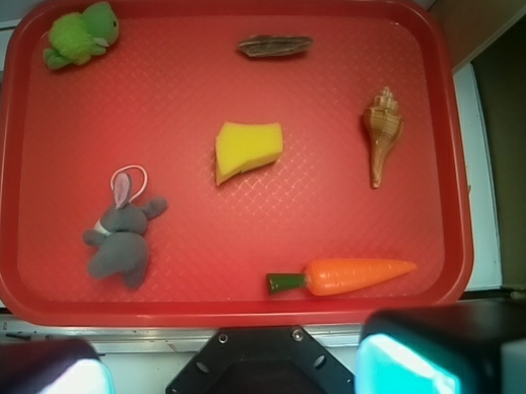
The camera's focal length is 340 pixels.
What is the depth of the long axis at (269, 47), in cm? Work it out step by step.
True span ≈ 6.7 cm
Endpoints: (237, 47), (310, 47)
Apparent span = 310 - 237 = 73 px
Depth = focal length * true span / apparent span = 340 * 6.7 / 73 = 31.2 cm
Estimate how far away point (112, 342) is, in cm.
27.9
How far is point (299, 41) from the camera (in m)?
0.298
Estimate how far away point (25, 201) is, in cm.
28.4
